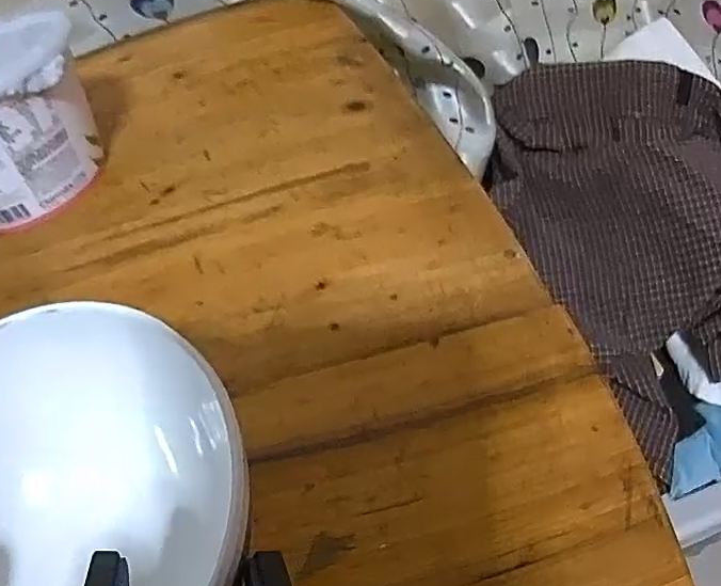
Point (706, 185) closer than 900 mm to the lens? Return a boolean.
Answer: true
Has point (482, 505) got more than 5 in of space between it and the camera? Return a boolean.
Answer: true
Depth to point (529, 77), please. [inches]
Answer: Maybe 23.3 in.
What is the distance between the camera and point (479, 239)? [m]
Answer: Maybe 0.268 m.
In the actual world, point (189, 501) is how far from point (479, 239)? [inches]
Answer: Best guess: 6.6 in.
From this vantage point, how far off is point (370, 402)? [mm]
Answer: About 219 mm.
